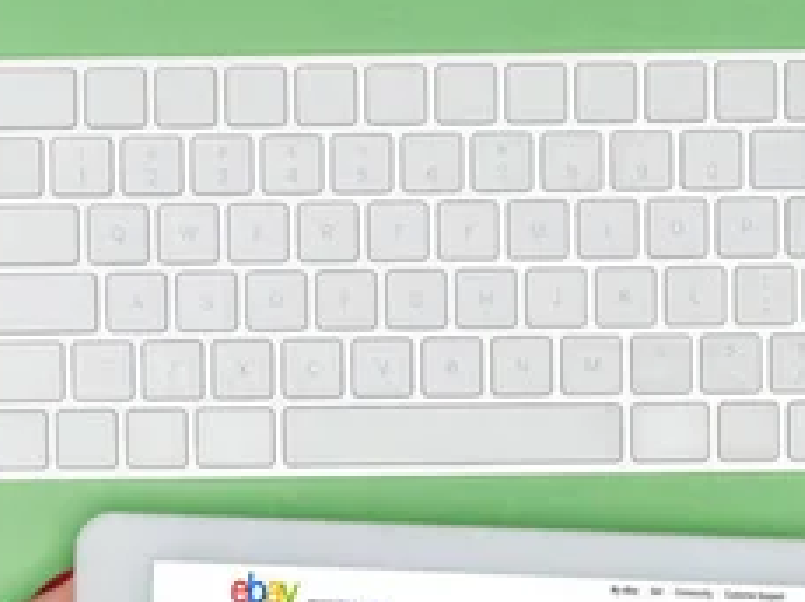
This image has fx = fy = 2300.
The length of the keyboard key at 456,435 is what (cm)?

8.8 centimetres

